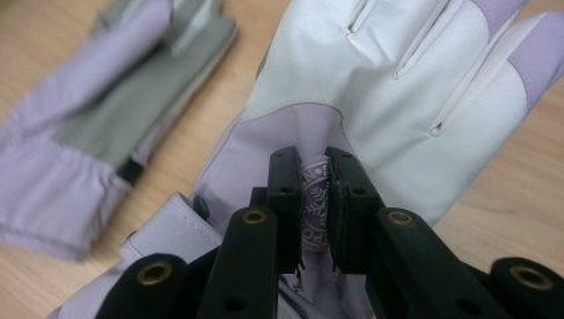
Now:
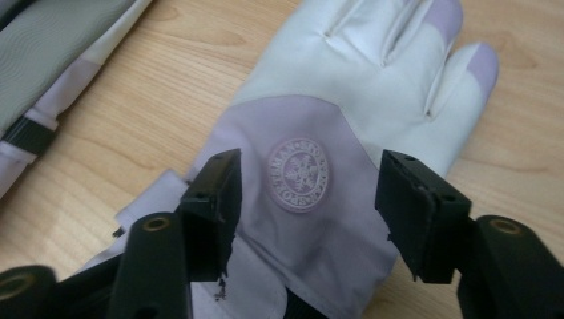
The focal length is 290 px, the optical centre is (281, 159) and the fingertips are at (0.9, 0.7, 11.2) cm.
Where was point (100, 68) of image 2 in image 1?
[177, 120]
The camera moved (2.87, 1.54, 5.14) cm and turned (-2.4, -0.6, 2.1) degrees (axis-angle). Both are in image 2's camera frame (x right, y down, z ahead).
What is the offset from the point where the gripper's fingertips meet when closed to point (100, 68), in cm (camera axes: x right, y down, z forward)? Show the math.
Same point in image 1: (177, 120)
Lens distortion: small
Corrected for the turn = (177, 120) rotated by (2.4, 0.6, -2.1) degrees = (178, 112)
Shift in x = 178 - 100 = 78 px
Pixels from centre = 178 - 281 = -103 px
Depth = (focal length · move right - pixels from centre · move ahead) / shift = (290 · 2.87 - (-103) · 5.14) / 78 = (832.3 - (-529.42)) / 78 = 1361.72 / 78 = 17.5 cm
Right of the camera = (x - centre x) · depth / focal length = (100 - 281) · 17.5 / 290 = -10.9 cm
Down from the camera = (y - centre y) · depth / focal length = (68 - 159) · 17.5 / 290 = -5.5 cm
Offset = (right, down, depth) - fingertips = (-10.9, -5.5, 17.5) - (0.9, 0.7, 11.2) = (-11.8, -6.2, 6.3) cm
Between the fingers? no
